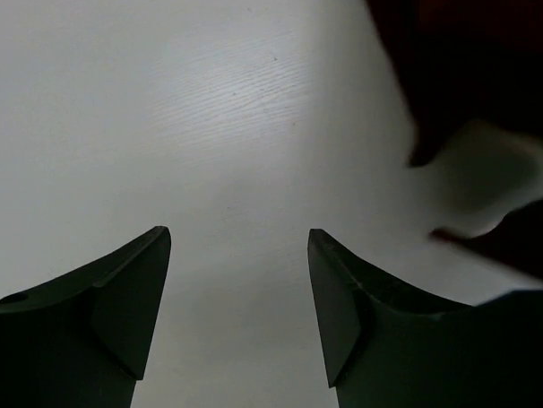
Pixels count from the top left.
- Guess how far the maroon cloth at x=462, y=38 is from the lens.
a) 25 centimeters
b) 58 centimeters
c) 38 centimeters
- c
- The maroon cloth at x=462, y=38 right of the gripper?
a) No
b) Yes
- b
